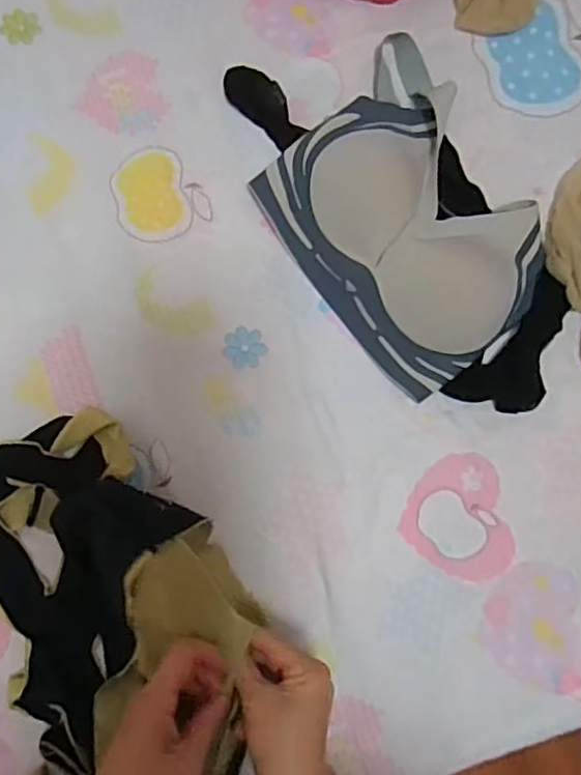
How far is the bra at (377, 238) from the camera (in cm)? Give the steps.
Opposite edges: (328, 117), (506, 337)
Real size ≈ 25.5 cm
Size in pixels = √((506 - 328)² + (337 - 117)²) = 283 px
Focal length ≈ 630 px
Depth = focal length · real size / size in pixels = 630 · 25.5 / 283 = 56.8 cm
